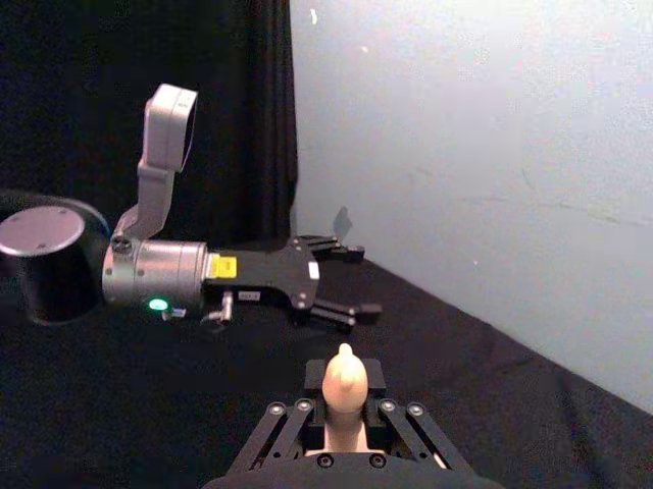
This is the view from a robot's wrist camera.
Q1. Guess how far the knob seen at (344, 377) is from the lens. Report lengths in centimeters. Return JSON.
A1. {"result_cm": 13.3}

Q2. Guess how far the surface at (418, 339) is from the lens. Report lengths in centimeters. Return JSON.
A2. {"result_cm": 49.9}

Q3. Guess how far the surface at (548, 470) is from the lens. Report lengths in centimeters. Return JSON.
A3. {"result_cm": 32.0}

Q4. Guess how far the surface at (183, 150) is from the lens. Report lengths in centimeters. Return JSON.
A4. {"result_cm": 24.6}

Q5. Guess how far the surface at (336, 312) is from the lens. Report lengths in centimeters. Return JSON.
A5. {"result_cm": 32.6}

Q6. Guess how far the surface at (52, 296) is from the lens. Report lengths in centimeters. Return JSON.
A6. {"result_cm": 30.0}

